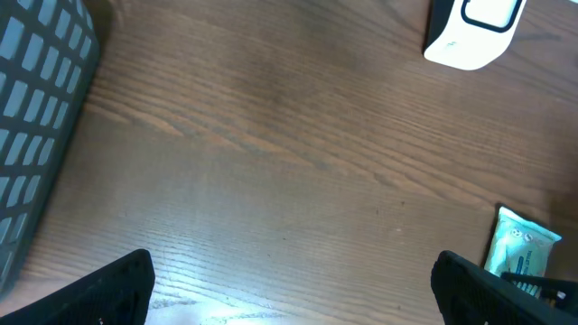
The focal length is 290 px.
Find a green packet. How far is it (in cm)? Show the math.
Position in the image: (522, 240)
Opposite edges: (507, 271), (530, 222)
Size in the image = sqrt((530 - 507)**2 + (271 - 222)**2) = 54 px
Real size ~ 7.8 cm
Depth = focal length * real size / size in the image = 290 * 7.8 / 54 = 41.9 cm
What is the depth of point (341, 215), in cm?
37.3
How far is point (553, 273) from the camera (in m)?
0.422
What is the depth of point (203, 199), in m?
0.345
